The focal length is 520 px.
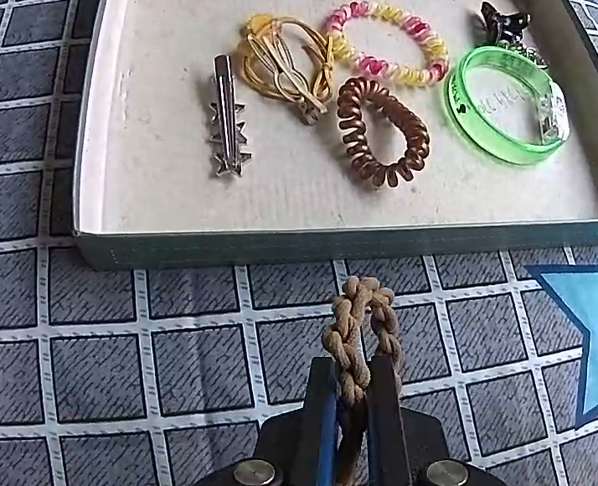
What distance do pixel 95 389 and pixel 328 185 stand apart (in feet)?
0.45

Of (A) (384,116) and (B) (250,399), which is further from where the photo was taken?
(A) (384,116)

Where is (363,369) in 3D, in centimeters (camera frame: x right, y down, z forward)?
(1.4, 2.8, 11.1)

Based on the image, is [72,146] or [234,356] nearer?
[234,356]

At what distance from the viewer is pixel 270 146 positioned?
24.0cm

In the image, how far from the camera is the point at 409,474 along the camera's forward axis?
7.8cm

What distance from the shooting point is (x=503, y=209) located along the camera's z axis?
0.25 metres

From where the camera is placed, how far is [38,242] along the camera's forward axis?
205 mm

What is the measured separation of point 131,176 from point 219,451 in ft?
0.41

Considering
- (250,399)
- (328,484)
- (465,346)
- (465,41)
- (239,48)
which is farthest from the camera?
(465,41)

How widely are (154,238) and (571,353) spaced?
0.662ft

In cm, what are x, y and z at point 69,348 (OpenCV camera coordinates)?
(-9.3, 4.2, 19.1)

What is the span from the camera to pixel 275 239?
194 millimetres

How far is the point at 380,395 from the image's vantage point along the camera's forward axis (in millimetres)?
102

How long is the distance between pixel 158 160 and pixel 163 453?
0.13 metres

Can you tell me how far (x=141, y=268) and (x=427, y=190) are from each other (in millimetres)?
139

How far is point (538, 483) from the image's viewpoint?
0.20 m

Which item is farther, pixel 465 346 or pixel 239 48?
pixel 239 48

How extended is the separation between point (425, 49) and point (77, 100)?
0.648 ft

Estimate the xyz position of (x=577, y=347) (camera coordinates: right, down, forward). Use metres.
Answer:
(0.140, 0.054, 0.231)

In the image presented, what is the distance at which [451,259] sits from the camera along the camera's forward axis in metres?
0.24

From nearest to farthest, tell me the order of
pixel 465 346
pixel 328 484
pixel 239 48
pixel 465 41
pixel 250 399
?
1. pixel 328 484
2. pixel 250 399
3. pixel 465 346
4. pixel 239 48
5. pixel 465 41

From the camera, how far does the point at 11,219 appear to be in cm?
20.8
